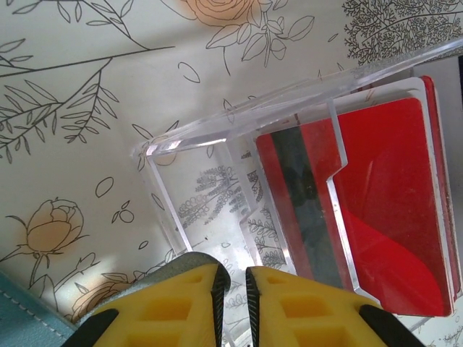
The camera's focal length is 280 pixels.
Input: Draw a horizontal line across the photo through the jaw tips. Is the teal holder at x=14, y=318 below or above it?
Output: below
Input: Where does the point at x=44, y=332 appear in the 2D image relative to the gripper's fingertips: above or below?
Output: below
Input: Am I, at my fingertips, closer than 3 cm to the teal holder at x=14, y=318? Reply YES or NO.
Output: NO
